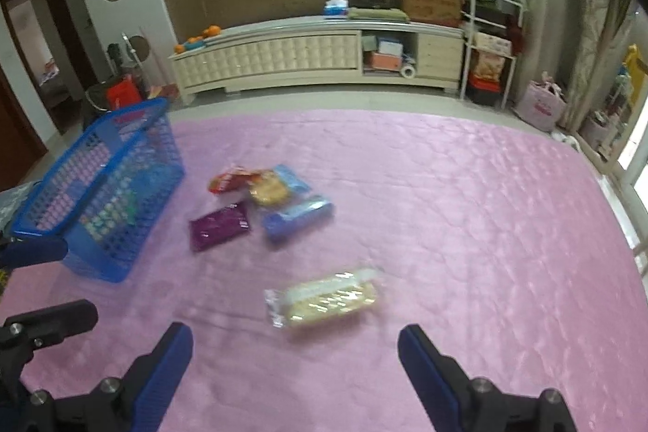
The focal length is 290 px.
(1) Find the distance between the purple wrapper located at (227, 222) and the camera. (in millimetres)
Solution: 330 millimetres
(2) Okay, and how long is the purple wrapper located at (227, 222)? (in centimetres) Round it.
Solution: 7 centimetres
